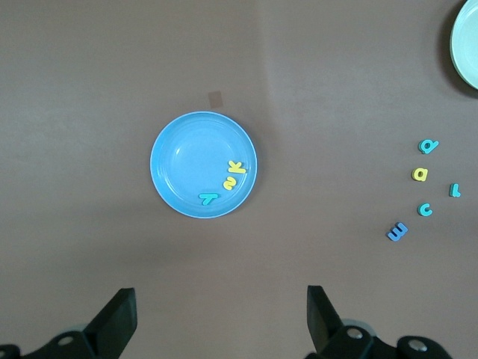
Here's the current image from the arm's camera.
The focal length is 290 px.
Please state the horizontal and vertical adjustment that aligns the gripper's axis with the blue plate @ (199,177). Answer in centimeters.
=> It's 7.0 cm to the left and 3.7 cm up.
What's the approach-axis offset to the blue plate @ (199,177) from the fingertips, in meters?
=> The blue plate @ (199,177) is 0.398 m ahead.
